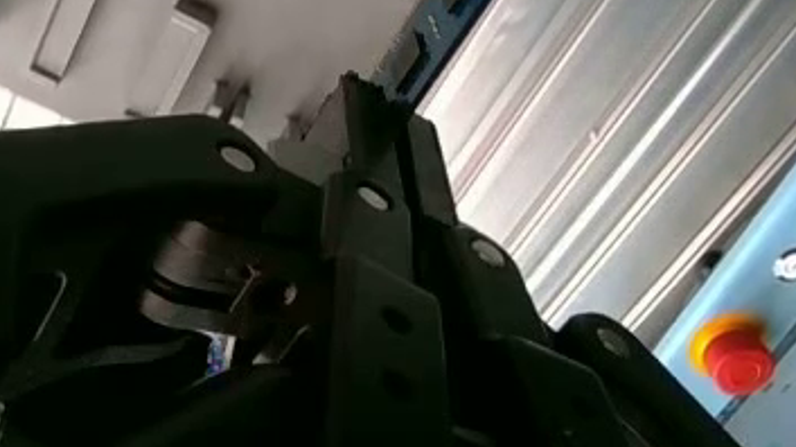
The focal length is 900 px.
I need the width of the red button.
2.7 cm
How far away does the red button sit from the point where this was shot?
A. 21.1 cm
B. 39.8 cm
B. 39.8 cm
